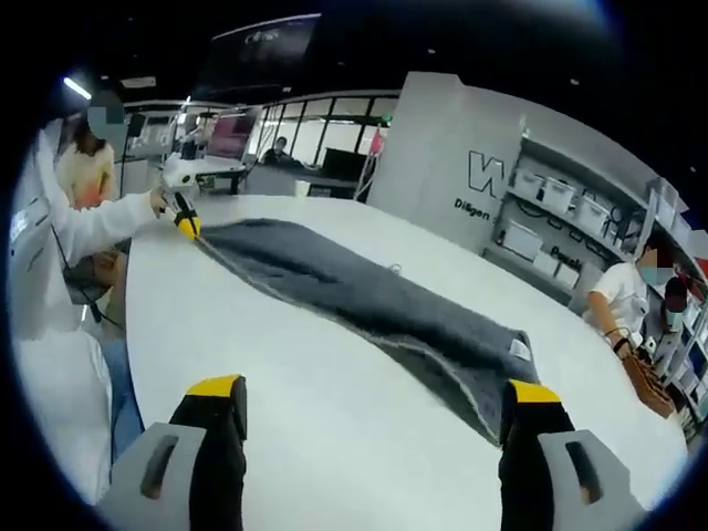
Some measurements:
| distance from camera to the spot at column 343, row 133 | 3.826 m |
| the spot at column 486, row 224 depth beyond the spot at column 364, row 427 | 2.214 m |
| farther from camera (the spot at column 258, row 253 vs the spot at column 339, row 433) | the spot at column 258, row 253 |
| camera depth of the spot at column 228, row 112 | 0.688 m |
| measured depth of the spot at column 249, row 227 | 0.529 m |
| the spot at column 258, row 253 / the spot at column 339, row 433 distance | 0.368 m |
